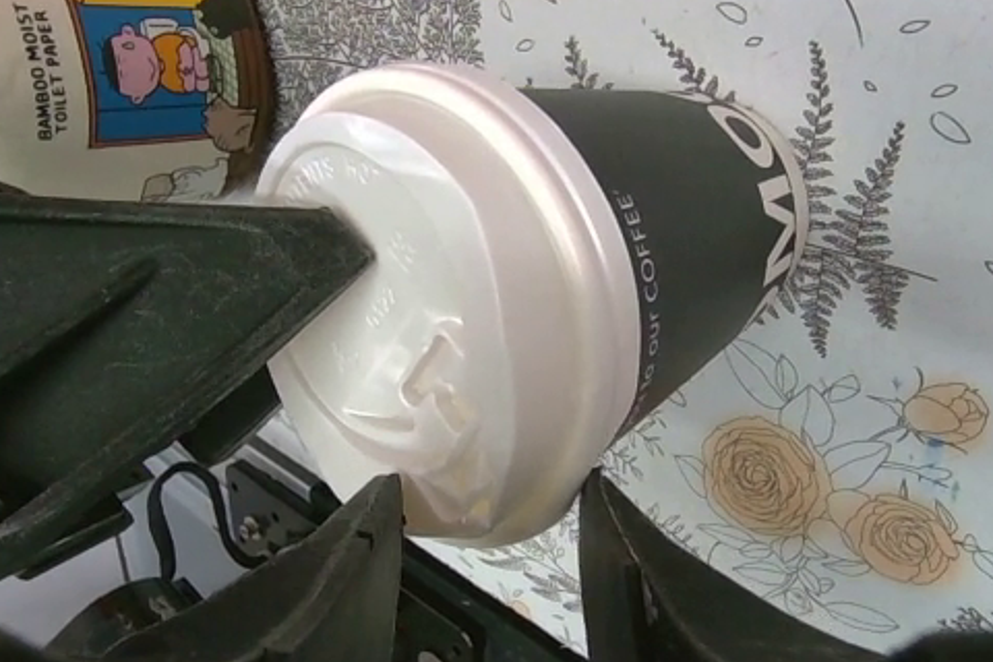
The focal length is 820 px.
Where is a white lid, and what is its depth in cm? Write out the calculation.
Location: (468, 371)
Edge pixels: (435, 67), (469, 542)
Span in pixels = √((469 - 435)² + (542 - 67)²) = 476 px
Real span ≈ 8.2 cm
Distance = focal length × real span / span in pixels = 820 × 8.2 / 476 = 14.1 cm
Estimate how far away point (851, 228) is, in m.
0.201
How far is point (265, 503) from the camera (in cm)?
45.4
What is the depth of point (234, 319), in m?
0.139
